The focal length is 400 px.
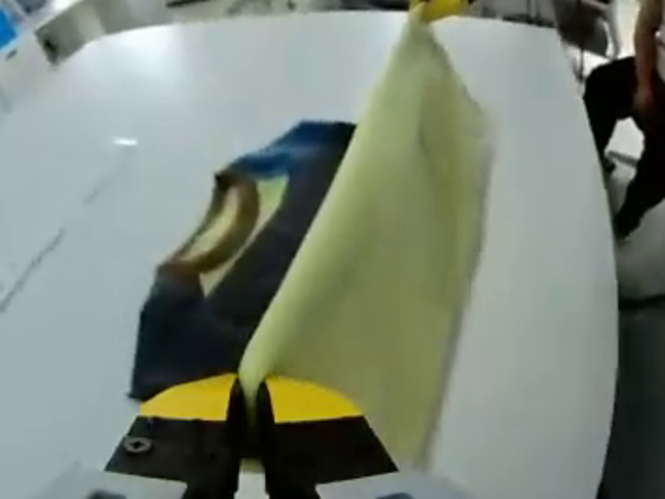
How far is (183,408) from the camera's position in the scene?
9.0 cm

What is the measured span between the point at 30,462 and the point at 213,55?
66.7 centimetres

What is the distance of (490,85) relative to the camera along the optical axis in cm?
45.4

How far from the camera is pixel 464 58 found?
0.50 m

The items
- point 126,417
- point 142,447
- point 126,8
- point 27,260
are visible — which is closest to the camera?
point 142,447

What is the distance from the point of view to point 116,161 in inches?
18.17

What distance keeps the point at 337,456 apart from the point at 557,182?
0.36 m

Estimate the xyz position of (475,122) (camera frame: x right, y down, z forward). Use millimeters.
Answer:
(156, -127, 386)

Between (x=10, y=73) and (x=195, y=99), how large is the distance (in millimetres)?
1976

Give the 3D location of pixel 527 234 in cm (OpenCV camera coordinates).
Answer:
(17.0, -0.9, 31.3)

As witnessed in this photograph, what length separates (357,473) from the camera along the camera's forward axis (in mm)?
72

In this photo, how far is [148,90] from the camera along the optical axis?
1.895ft

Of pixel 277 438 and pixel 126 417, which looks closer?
pixel 277 438

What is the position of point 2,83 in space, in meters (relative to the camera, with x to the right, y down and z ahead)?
(-1.768, -0.900, 1.472)

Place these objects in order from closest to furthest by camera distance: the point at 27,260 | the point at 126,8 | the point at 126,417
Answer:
the point at 126,417 < the point at 27,260 < the point at 126,8

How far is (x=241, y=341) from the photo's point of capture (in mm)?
285

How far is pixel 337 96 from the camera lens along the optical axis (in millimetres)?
476

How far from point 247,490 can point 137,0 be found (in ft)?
10.01

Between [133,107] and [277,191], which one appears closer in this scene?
[277,191]

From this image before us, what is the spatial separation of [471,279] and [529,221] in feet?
0.28

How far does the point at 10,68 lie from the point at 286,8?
1795mm

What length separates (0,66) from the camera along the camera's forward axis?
142.8cm

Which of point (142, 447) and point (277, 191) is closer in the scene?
point (142, 447)
